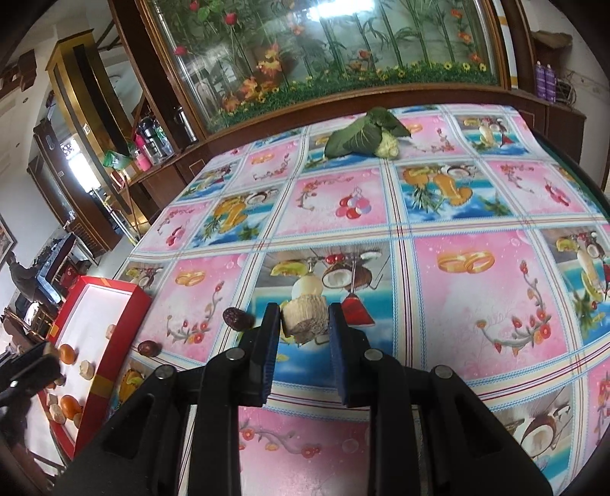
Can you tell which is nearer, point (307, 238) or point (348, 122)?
point (307, 238)

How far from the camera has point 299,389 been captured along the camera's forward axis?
13.7cm

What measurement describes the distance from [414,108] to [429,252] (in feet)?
1.171

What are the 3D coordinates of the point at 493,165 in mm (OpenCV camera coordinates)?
(267, -121, 230)

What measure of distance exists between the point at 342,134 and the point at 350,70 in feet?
3.073

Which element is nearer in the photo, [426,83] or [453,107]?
[453,107]

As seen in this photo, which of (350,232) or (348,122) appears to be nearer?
(350,232)

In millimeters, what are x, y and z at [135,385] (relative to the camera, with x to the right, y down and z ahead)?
(-173, 138, 168)

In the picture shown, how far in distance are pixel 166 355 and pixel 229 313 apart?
0.090 m

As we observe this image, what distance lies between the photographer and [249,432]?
0.121 meters

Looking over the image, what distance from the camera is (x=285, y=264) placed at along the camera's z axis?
0.225m

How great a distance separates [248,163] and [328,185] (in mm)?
238

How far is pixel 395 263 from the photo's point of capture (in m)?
0.183

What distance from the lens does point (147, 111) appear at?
1.373 m

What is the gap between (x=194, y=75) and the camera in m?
1.012

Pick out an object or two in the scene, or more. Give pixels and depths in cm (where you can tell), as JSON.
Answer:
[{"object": "dark date", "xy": [233, 318], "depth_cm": 18.2}, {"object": "pale ridged chunk", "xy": [305, 319], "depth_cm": 11.3}, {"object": "leafy cauliflower", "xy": [366, 134], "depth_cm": 30.6}, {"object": "box wall", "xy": [111, 351]}]

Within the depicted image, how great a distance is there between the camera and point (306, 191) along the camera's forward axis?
31.3 cm

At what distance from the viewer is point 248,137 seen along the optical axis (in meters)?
1.200
